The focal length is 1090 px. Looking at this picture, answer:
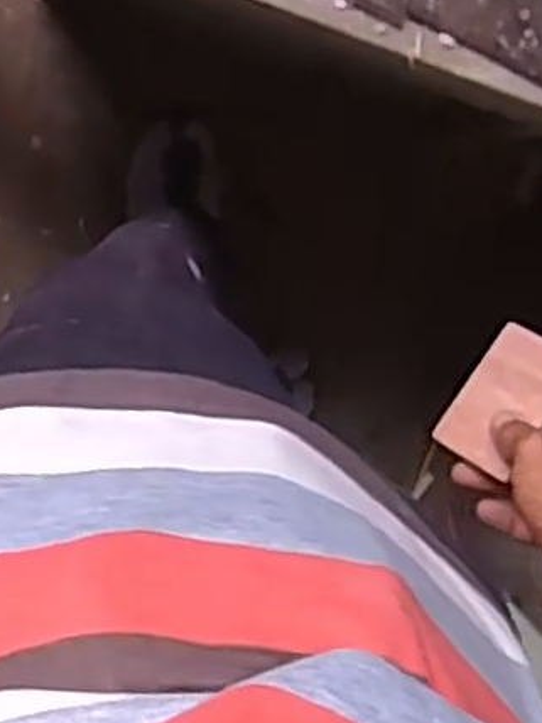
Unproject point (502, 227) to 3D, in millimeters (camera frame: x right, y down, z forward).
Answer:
(233, -137, 1107)

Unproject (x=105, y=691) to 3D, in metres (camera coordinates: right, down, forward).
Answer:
(-0.047, 0.091, 0.316)

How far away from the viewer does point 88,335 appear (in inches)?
21.08

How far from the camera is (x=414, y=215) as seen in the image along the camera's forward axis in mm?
1122

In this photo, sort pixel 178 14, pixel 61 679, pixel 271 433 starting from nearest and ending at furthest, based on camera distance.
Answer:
pixel 61 679 → pixel 271 433 → pixel 178 14

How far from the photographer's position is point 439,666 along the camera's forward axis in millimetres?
359

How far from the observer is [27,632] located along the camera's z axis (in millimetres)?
336

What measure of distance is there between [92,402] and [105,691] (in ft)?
0.516

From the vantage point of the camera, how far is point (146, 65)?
3.598 ft

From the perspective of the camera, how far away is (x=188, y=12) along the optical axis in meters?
1.070

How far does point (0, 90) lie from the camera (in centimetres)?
112.6

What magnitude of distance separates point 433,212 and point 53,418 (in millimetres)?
742

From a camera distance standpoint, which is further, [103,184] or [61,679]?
[103,184]

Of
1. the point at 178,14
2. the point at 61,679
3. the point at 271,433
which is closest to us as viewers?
the point at 61,679

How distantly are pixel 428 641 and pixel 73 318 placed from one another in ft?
0.864

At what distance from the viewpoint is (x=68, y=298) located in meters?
0.576

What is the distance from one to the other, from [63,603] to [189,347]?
227 millimetres

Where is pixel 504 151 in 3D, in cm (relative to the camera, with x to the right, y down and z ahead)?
(23.3, -21.1, 108.8)

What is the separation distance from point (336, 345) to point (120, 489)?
77.8 cm

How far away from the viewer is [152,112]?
3.669 feet

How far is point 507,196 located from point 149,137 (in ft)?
1.210
